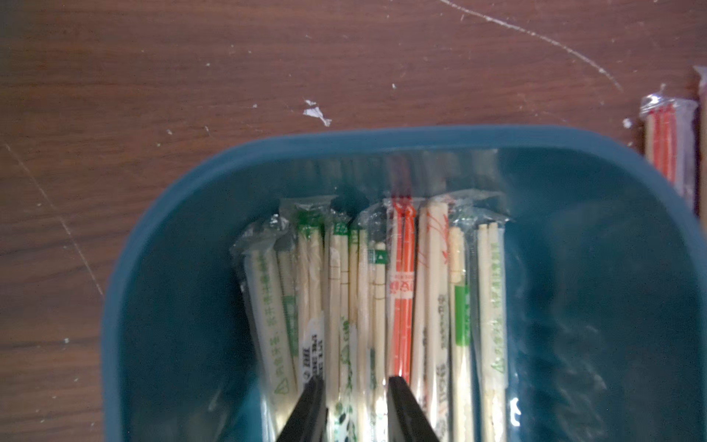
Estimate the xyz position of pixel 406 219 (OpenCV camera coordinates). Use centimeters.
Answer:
(2.2, -0.7, 10.1)

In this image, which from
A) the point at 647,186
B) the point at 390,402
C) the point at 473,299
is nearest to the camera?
the point at 647,186

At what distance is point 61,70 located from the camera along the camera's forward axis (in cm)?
11.9

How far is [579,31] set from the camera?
13.3cm

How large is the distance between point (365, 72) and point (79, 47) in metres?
0.14

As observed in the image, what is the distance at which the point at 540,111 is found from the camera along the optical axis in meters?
0.13

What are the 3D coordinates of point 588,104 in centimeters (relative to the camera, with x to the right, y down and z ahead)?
(12.7, -6.8, 13.4)

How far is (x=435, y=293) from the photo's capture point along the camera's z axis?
10.2cm

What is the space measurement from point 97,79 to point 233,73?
0.06m

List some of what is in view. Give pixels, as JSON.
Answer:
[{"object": "teal storage box", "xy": [382, 137]}]

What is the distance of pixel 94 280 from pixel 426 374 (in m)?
0.16

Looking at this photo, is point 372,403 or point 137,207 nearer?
point 372,403

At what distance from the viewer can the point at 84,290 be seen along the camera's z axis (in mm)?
121

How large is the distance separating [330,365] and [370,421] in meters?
0.03

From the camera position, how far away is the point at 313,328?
98 millimetres

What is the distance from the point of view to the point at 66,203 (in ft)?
0.39

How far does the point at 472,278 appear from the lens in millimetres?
110

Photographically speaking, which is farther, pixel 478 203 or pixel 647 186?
pixel 478 203
